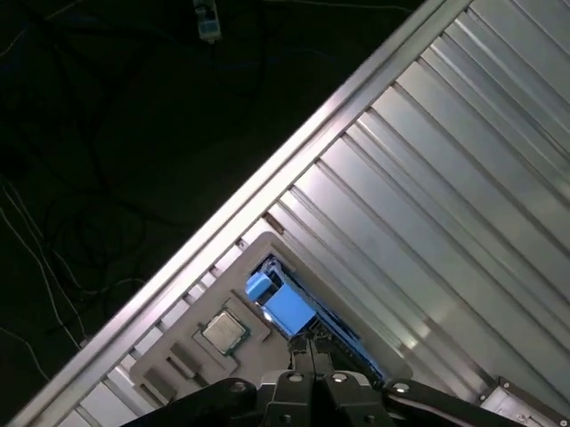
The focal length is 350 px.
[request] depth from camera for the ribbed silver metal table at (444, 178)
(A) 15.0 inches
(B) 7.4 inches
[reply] A
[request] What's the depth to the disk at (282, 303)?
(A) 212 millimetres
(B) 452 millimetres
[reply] A
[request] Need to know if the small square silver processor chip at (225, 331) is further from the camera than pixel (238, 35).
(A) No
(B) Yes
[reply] A
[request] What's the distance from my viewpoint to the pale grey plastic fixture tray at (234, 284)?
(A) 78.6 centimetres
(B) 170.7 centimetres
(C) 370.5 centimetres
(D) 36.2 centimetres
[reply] D
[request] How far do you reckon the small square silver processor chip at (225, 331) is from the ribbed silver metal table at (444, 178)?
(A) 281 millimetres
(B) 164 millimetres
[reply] A
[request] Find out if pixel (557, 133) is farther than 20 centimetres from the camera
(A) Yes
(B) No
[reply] A
